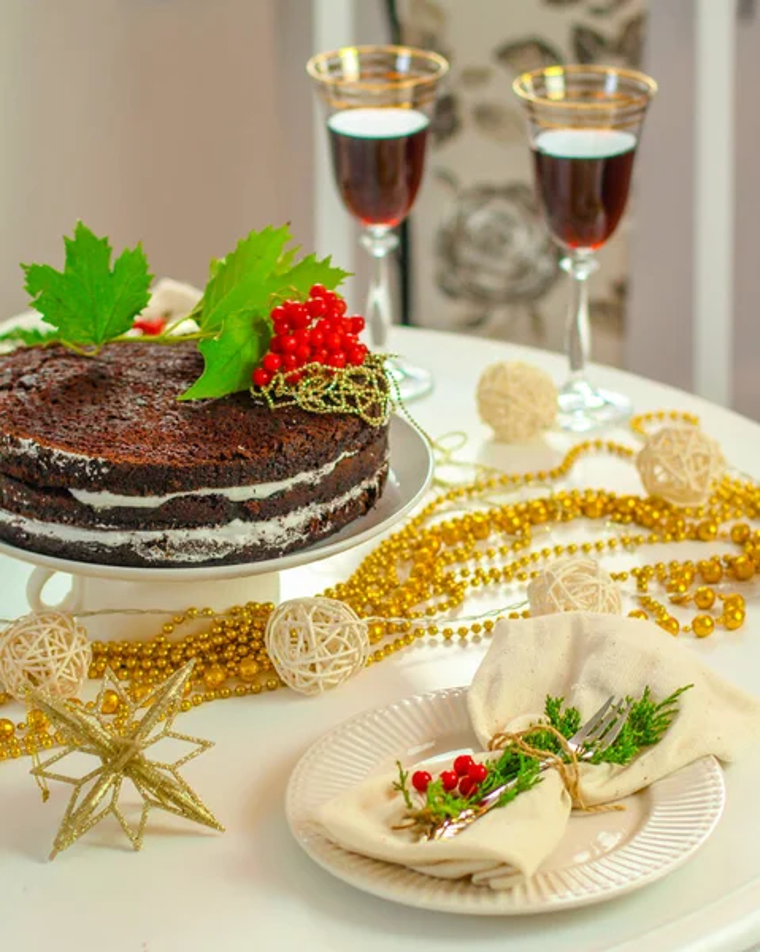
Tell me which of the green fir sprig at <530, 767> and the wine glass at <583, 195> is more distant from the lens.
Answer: the wine glass
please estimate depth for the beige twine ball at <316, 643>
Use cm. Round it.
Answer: 110 cm
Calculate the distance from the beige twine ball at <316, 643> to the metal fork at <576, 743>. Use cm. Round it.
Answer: 15 cm
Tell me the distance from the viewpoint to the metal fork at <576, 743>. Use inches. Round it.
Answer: 41 in
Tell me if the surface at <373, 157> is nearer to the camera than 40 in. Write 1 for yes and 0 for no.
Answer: 0
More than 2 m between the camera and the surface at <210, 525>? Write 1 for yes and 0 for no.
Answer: 0
